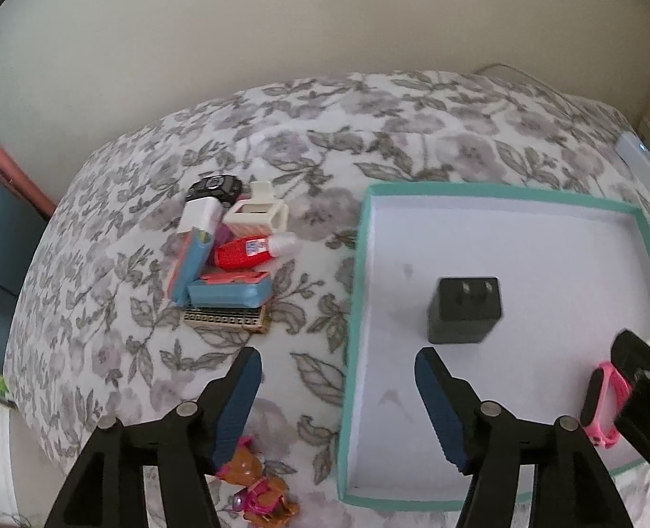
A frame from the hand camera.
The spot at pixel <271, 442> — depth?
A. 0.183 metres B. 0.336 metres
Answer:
A
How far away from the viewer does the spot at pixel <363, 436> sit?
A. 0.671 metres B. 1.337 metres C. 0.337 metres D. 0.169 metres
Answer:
D
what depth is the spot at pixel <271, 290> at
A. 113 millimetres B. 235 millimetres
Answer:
B
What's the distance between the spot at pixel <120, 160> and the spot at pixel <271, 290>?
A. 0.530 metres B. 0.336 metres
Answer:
A
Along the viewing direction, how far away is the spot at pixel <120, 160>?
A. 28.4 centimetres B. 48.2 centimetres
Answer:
B
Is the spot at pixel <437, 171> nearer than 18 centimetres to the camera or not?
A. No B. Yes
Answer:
A
